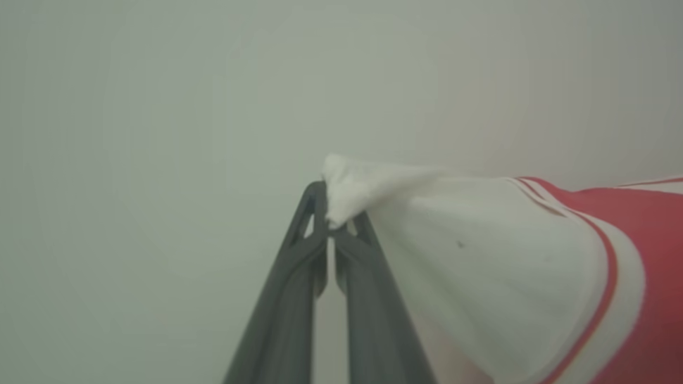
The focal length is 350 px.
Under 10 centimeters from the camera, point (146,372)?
no
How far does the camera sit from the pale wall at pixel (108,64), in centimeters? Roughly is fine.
approx. 21 centimeters
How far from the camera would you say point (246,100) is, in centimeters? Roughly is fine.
approx. 22 centimeters
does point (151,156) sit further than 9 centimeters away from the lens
yes
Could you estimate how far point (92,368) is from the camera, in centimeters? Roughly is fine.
approx. 23 centimeters
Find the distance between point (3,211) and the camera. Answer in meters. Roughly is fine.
approx. 0.21 meters
